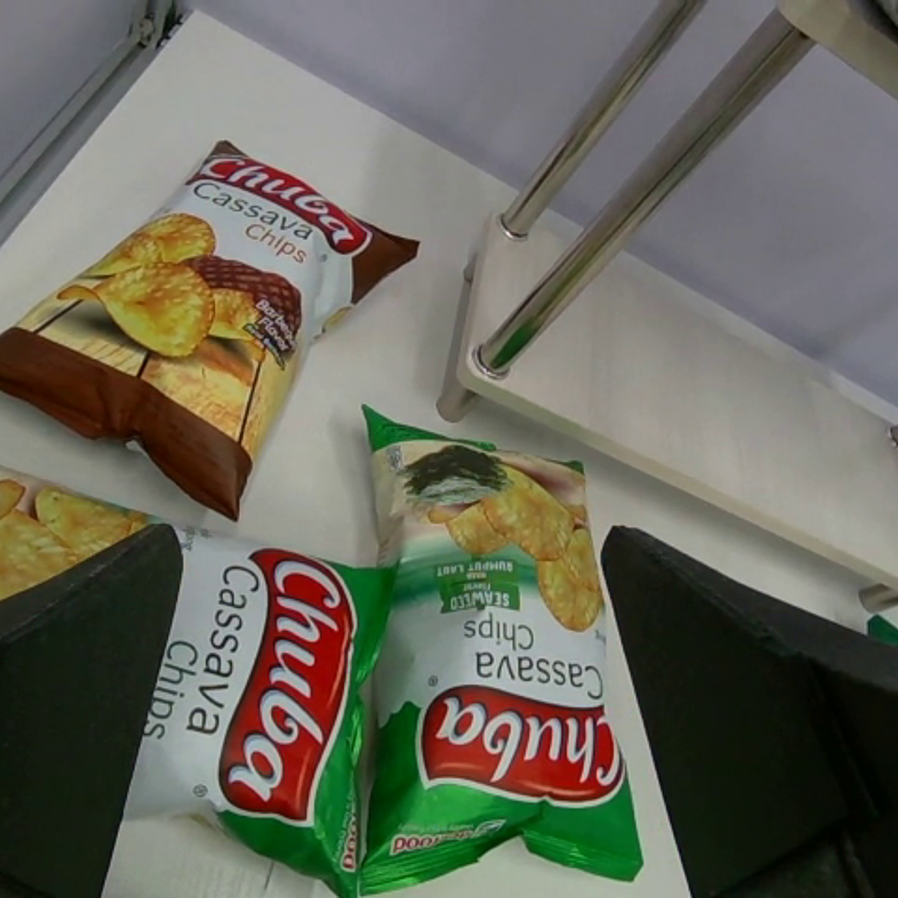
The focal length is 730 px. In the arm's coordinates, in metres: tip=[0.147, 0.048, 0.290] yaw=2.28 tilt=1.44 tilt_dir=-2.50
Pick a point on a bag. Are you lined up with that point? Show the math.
Bag: at (498, 749)
Where the gripper would land if lowered straight down: (200, 734)
Offset right in the image ≈ 0.153 m
Offset up in the image ≈ 0.008 m (as if seen from straight overhead; perspective puts the point's pixel below the landing spot)
Image right, in the arm's axes = (cos(yaw), sin(yaw)) = (cos(2.28), sin(2.28)) = (-0.651, 0.759)
Image up, in the arm's axes = (-sin(yaw), cos(yaw)) = (-0.759, -0.651)
Move = offset right × image right + offset up × image up = 0.153 × (-0.651, 0.759) + 0.008 × (-0.759, -0.651) = (-0.106, 0.111) m
Goal = tip + move = (0.147, 0.048) + (-0.106, 0.111) = (0.041, 0.159) m
Distance to move = √((-0.106)² + 0.111²) = 0.153 m
Lined up (within 0.02 m)? 0.153 ≥ 0.02, so no
